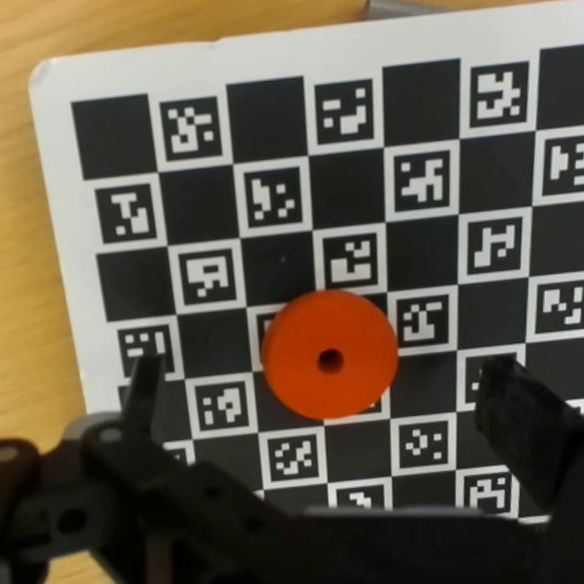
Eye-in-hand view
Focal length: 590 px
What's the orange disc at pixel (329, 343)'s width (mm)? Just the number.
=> 37
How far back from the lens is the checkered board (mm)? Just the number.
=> 159
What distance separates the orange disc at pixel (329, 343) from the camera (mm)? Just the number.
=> 162
